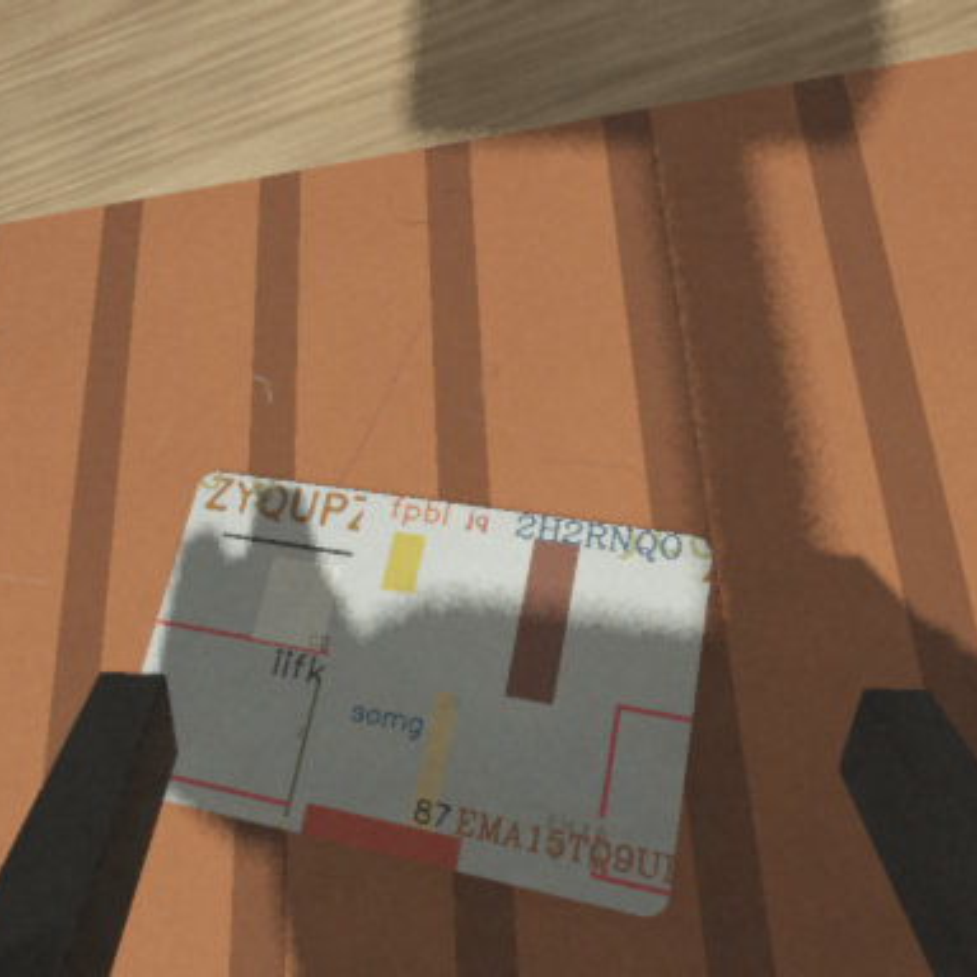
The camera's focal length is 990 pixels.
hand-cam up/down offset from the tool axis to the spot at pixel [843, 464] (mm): up 7
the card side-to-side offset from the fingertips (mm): left 8
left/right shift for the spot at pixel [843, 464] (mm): right 53
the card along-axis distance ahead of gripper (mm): 31
